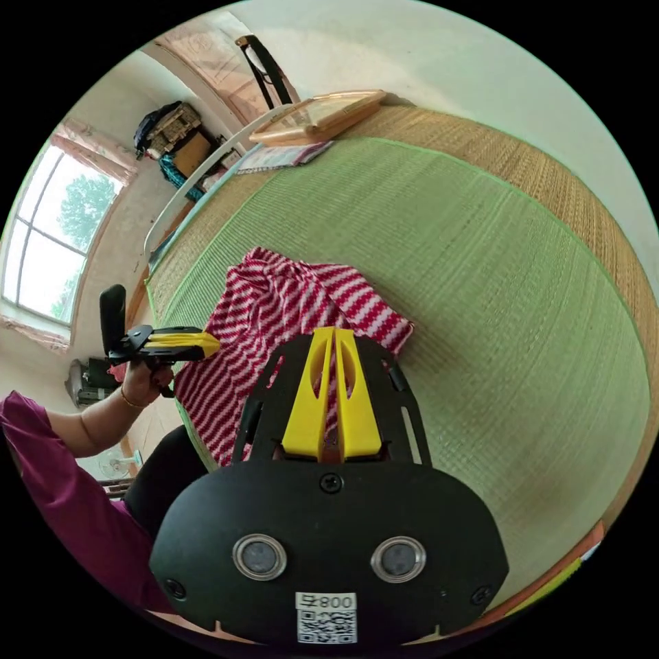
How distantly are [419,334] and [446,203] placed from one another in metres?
0.247

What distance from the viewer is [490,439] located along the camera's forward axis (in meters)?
0.177

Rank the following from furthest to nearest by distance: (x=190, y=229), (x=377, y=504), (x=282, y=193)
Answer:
1. (x=190, y=229)
2. (x=282, y=193)
3. (x=377, y=504)

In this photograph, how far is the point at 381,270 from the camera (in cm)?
27.4

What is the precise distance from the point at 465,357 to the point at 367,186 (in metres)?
0.360

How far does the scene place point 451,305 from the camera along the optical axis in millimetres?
231

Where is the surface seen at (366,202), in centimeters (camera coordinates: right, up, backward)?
(6.1, 25.2, -31.1)

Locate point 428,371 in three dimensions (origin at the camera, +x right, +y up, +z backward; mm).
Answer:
(120, -45, -225)

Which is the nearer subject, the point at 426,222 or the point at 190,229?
the point at 426,222

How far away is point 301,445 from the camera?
0.060 meters

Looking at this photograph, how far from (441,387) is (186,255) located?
31.07 inches

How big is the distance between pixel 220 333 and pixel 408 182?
1.548 ft

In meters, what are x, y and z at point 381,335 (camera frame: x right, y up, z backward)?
(0.055, 0.001, -0.220)

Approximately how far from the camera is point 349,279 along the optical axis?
0.258 metres

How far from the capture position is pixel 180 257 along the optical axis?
541 millimetres

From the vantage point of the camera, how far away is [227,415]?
0.293m

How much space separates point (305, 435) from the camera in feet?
0.208

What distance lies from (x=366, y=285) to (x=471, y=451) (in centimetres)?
25.8

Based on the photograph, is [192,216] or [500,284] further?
[192,216]

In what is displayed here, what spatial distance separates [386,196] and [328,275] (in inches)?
8.20

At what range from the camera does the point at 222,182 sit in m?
0.588

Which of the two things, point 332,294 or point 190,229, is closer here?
point 332,294

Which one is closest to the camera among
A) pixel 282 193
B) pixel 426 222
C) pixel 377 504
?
pixel 377 504
